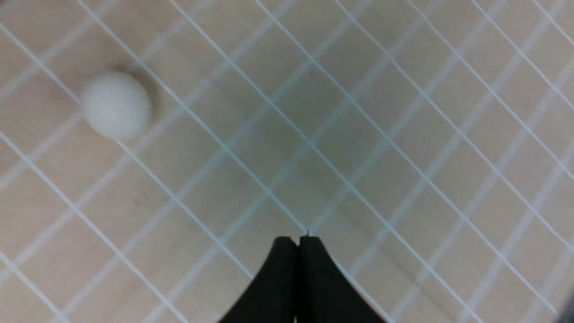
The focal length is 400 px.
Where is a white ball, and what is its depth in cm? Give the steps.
Position in the image: (116, 102)
Opposite edges: (116, 71), (116, 138)
Size in pixels = 138 - 71 = 67 px
Real size ≈ 4.2 cm
Depth = focal length · real size / size in pixels = 400 · 4.2 / 67 = 25.1 cm
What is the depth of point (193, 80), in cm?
28.6
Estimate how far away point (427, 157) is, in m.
0.317
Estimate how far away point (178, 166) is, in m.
0.275
